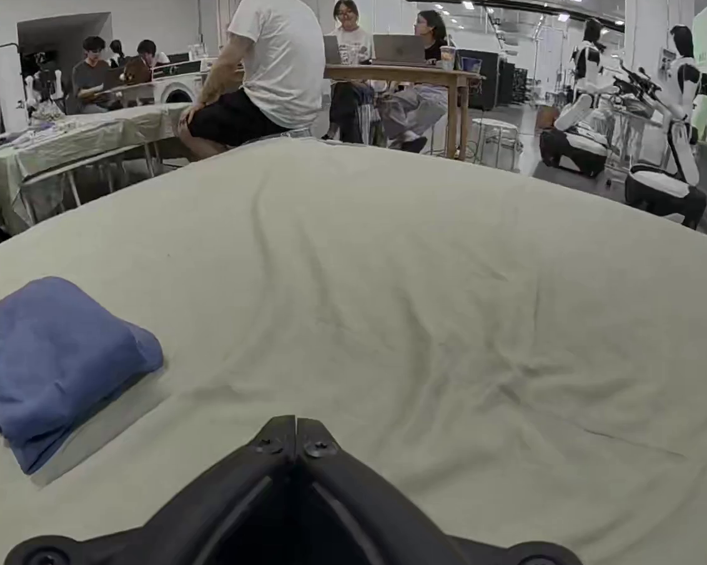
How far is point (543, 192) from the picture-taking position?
0.796m

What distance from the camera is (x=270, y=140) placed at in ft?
3.679

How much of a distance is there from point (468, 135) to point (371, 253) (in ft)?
7.441

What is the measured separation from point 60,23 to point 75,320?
7.396 meters

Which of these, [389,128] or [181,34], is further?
[181,34]

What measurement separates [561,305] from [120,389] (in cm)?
49.0

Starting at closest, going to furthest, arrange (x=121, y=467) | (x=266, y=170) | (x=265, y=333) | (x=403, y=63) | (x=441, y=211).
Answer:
(x=121, y=467) < (x=265, y=333) < (x=441, y=211) < (x=266, y=170) < (x=403, y=63)

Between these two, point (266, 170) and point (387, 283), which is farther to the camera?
point (266, 170)

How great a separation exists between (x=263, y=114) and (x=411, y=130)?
130.6 centimetres

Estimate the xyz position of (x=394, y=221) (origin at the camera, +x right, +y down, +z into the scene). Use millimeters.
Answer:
(69, -99, 581)

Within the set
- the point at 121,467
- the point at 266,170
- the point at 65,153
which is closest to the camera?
the point at 121,467

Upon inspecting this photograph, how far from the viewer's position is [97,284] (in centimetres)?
38.2

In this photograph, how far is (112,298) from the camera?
1.185ft

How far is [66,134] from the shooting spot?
1057 millimetres

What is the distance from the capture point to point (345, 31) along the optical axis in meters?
2.296

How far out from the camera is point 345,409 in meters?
0.271

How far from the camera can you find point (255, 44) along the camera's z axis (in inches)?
47.21

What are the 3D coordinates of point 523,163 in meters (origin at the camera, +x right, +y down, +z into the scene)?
(1.727, -1.154, 3.205)

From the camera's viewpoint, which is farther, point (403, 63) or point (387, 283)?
point (403, 63)

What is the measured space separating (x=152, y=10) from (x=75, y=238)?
750.0 cm

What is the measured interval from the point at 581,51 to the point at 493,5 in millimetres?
5145

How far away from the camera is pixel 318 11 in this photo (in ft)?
17.931

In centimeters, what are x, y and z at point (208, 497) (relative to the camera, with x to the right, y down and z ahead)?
(-3.1, 5.0, 6.7)
